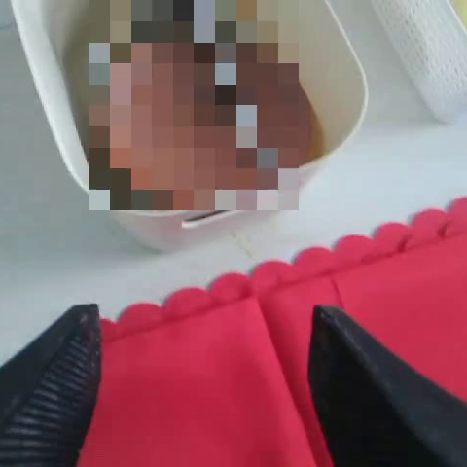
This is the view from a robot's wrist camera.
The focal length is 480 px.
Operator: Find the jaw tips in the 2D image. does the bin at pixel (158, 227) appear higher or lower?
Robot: higher
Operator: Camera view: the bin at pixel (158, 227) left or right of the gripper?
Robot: left
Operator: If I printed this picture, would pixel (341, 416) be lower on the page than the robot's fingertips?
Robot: yes
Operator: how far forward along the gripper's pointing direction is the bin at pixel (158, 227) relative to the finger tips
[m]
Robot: ~0.151 meters
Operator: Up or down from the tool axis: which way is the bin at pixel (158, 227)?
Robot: down
